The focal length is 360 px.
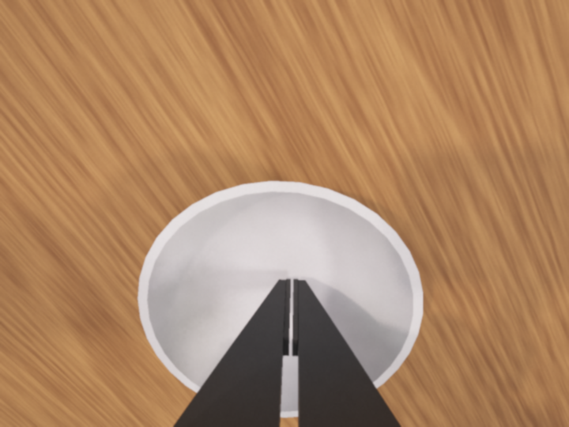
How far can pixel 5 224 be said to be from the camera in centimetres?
14.3

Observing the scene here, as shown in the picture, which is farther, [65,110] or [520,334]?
[520,334]

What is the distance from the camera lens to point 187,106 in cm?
12.4

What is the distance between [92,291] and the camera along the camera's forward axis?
0.507ft

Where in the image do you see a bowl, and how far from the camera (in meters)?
(265,247), 0.140 meters

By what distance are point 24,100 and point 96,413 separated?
0.151 meters

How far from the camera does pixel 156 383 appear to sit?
0.174 metres

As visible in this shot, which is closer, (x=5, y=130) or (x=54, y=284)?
(x=5, y=130)

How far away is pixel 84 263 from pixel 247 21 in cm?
11.3

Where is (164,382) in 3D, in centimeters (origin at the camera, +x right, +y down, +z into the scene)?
(-5.7, 8.1, 17.3)

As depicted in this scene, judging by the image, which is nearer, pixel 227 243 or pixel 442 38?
pixel 442 38

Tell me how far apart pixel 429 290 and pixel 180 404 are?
130 mm

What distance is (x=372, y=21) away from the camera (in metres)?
0.113

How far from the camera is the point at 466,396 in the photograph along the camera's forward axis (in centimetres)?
17.1

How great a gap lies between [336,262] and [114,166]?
0.297ft

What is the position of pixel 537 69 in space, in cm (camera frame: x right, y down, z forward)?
(8.2, -4.6, 11.7)

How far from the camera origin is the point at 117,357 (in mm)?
168

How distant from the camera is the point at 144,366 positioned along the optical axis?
170 millimetres
